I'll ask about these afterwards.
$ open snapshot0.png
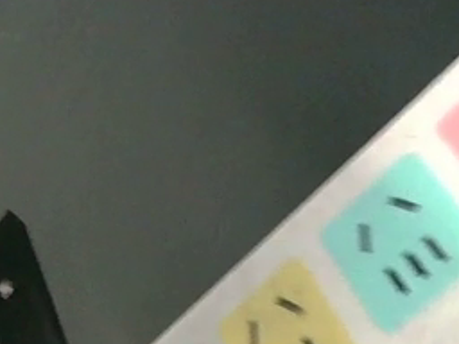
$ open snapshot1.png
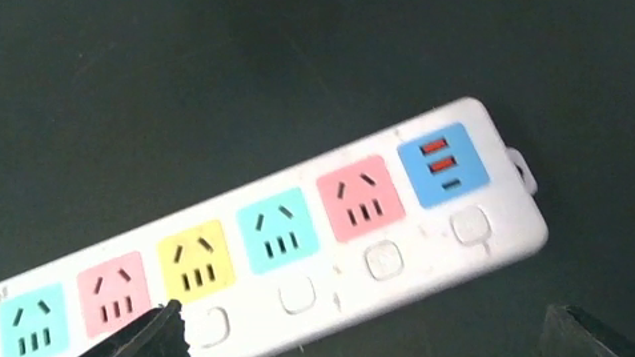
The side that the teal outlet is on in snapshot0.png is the right.
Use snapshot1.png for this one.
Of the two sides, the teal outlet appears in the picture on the left.
